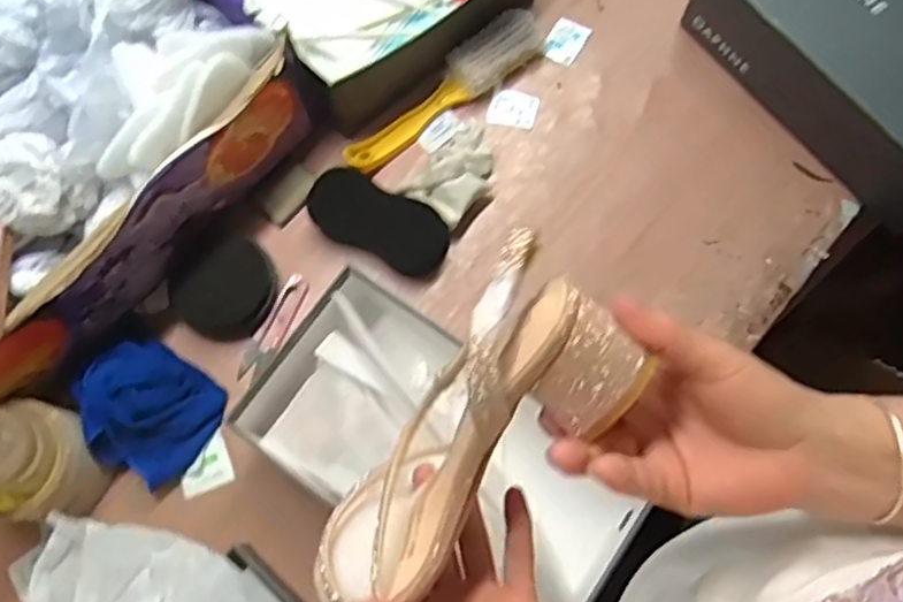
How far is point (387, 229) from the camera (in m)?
0.657
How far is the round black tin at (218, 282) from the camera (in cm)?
65.5
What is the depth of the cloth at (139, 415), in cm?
62.0
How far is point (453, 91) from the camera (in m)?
0.691
